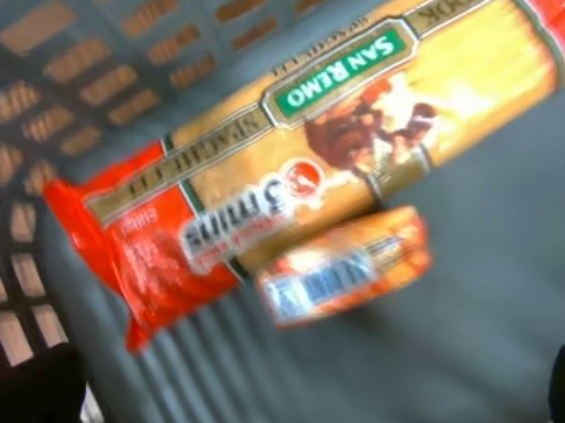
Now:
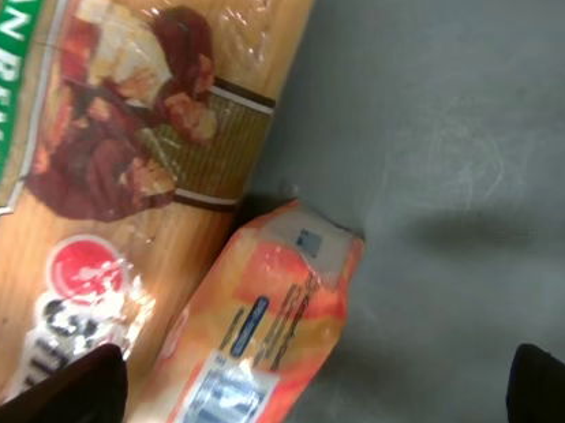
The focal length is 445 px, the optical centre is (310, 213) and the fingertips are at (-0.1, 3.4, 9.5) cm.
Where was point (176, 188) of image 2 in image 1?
[369, 174]
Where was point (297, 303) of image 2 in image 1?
[408, 250]
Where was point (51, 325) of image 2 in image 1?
[266, 190]
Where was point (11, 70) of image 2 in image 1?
[340, 76]
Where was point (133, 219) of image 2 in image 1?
[341, 172]
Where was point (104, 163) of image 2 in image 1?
[350, 140]
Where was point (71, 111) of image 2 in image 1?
[353, 110]
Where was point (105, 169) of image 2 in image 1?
[348, 143]
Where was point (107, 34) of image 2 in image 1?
[393, 93]
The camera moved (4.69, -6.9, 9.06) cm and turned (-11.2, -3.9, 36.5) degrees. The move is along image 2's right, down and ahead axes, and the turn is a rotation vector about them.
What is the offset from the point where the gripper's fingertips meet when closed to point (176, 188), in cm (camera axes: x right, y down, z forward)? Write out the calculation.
Same point in image 1: (369, 174)
Lens distortion: small
Corrected for the turn = (369, 174) rotated by (11.2, 3.9, -36.5) degrees = (337, 50)
Shift in x = 337 − 176 = 161 px
Pixels from centre = 337 − 310 = 27 px
Depth = (focal length × move right − pixels from centre × move ahead) ÷ shift = (445 × 4.69 − 27 × 9.06) ÷ 161 = (2087.05 − 244.62) ÷ 161 = 1842.43 ÷ 161 = 11.4 cm
Right of the camera = (x − centre x) × depth ÷ focal length = (176 − 310) × 11.4 ÷ 445 = -3.4 cm
Down from the camera = (y − centre y) × depth ÷ focal length = (188 − 213) × 11.4 ÷ 445 = -0.6 cm
Offset = (right, down, depth) − fingertips = (-3.4, -0.6, 11.4) − (-0.1, 3.4, 9.5) = (-3.3, -4.0, 1.9) cm
Would the fingertips close on that exact spot? no
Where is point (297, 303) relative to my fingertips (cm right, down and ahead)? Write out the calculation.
Same point in image 1: (408, 250)
Lens distortion: small
Corrected for the turn = (408, 250) rotated by (11.2, 3.9, -36.5) degrees = (416, 91)
Shift in y = 91 − 303 = -212 px
Pixels from centre = 91 − 213 = -122 px
Depth = (focal length × move down − pixels from centre × move ahead) ÷ shift = (445 × (-6.9) − (-122) × 9.06) ÷ (-212) = (-3070.5 − (-1105.32)) ÷ (-212) = -1965.18 ÷ (-212) = 9.3 cm
Right of the camera = (x − centre x) × depth ÷ focal length = (297 − 310) × 9.3 ÷ 445 = -0.3 cm
Down from the camera = (y − centre y) × depth ÷ focal length = (303 − 213) × 9.3 ÷ 445 = 1.9 cm
Offset = (right, down, depth) − fingertips = (-0.3, 1.9, 9.3) − (-0.1, 3.4, 9.5) = (-0.2, -1.5, -0.2) cm
Would the fingertips close on that exact spot? maybe
